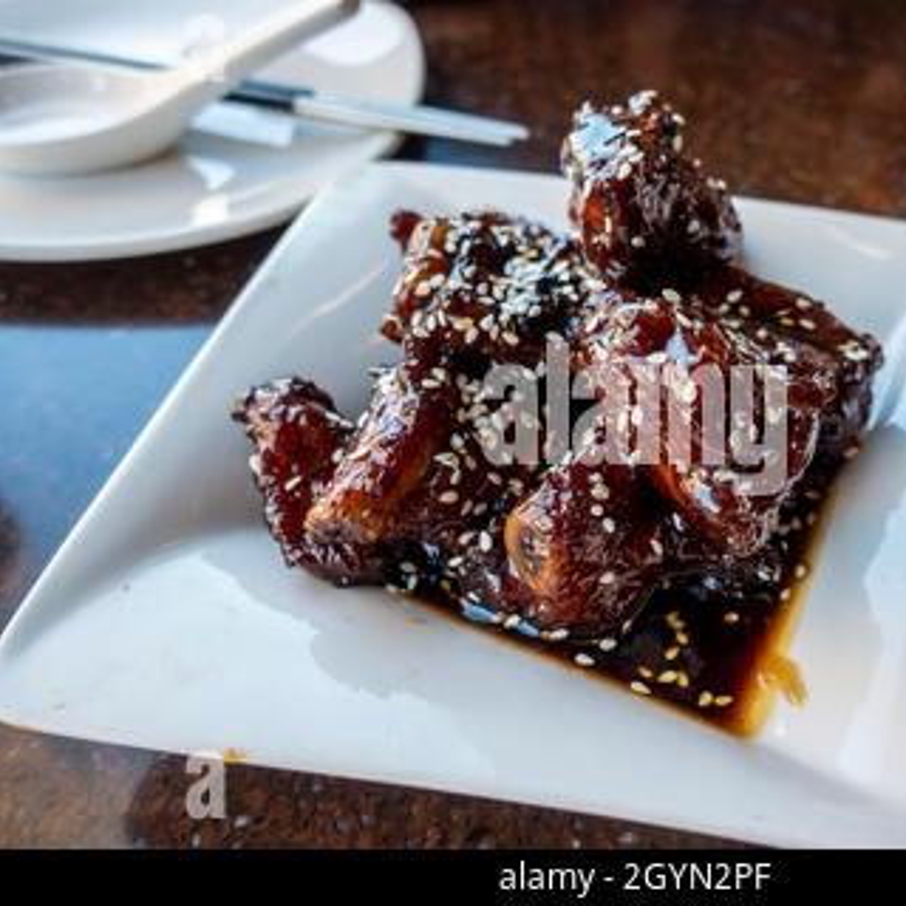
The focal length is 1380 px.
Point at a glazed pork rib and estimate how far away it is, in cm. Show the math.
Location: (644, 196)
Endpoints: (590, 106), (689, 276)
Apparent size = sqrt((689 - 590)**2 + (276 - 106)**2) = 197 px
Actual size ~ 5.0 cm
Depth = focal length * actual size / apparent size = 1380 * 5.0 / 197 = 35.0 cm
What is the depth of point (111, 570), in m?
0.304
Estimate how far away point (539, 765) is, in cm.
28.1
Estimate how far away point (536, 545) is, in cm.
30.3
